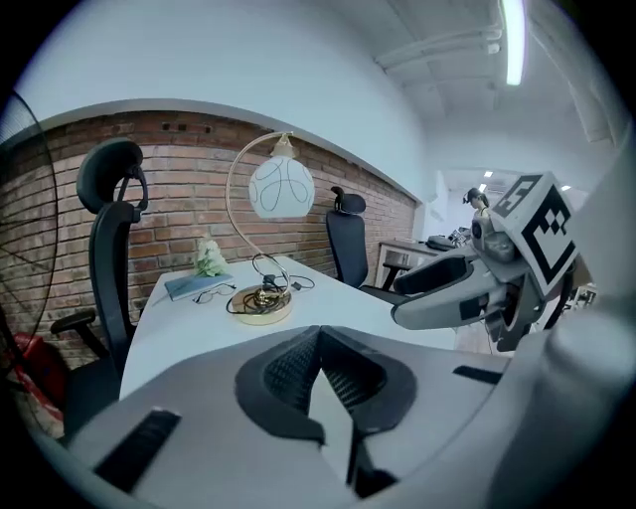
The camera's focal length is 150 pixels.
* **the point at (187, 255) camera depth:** 54.4 cm
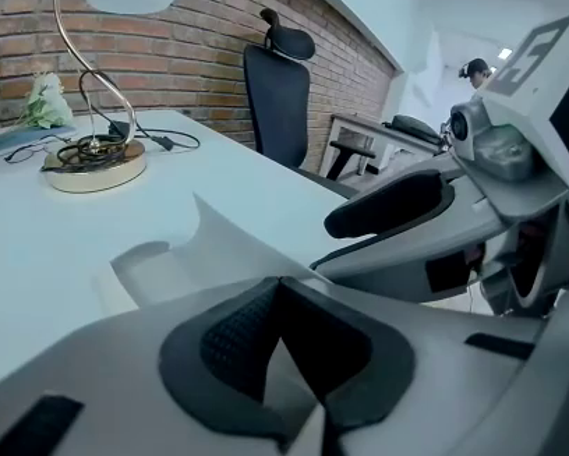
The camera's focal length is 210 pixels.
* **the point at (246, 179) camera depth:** 31.5 cm
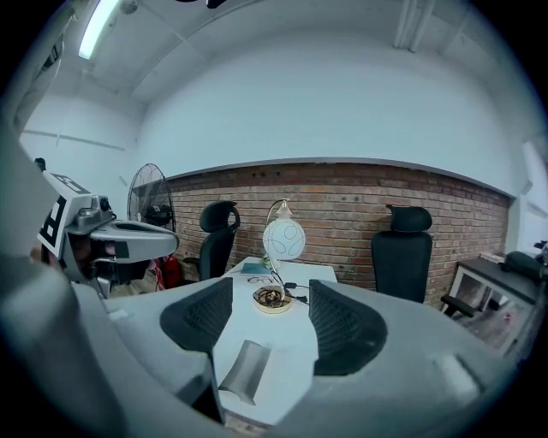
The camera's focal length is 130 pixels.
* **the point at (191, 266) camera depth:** 125.2 cm
